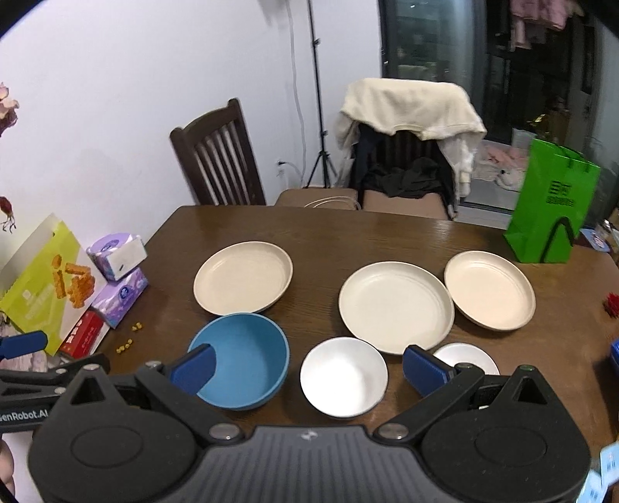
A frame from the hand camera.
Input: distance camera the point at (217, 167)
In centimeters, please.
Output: 96.2 cm.
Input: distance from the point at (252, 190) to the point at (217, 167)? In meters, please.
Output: 0.270 m.
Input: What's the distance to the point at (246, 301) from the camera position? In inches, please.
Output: 20.8 in.
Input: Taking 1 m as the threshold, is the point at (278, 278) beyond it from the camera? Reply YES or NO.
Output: NO.
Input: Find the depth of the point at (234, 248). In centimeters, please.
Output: 60.5 cm.
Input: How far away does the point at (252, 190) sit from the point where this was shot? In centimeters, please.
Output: 121.8 cm.
